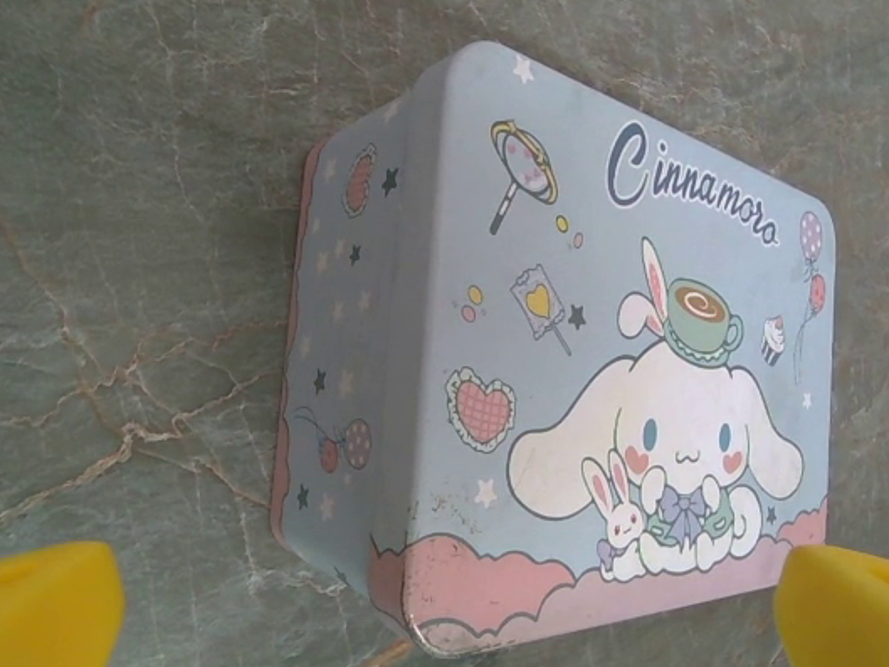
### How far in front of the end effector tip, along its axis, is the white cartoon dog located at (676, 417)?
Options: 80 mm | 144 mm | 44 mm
80 mm

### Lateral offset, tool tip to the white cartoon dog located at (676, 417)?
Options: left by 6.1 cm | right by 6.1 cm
right by 6.1 cm

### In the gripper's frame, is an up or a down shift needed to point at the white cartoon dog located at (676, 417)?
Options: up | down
down

